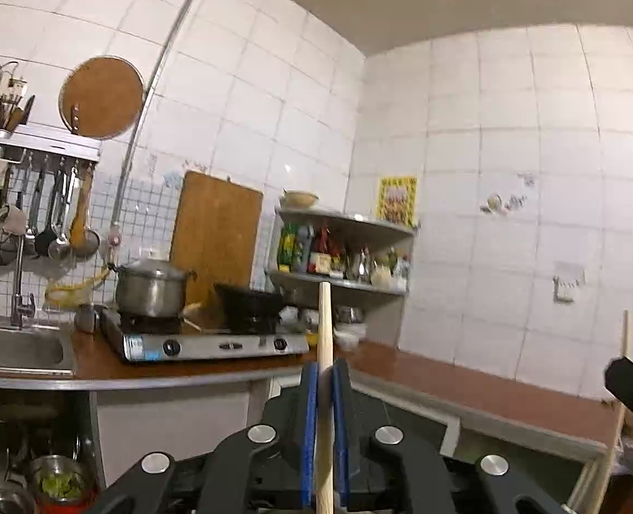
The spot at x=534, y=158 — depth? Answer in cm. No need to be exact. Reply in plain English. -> I'd say 137 cm.
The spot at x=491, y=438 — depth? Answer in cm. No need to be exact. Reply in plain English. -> I'd say 84 cm.
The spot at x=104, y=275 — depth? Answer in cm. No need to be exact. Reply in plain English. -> I'd say 115 cm.
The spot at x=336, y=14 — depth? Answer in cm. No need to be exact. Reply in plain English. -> I'd say 178 cm.
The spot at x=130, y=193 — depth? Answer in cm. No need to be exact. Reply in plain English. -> I'd say 122 cm.
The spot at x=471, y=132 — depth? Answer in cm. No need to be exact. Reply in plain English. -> I'd say 162 cm.
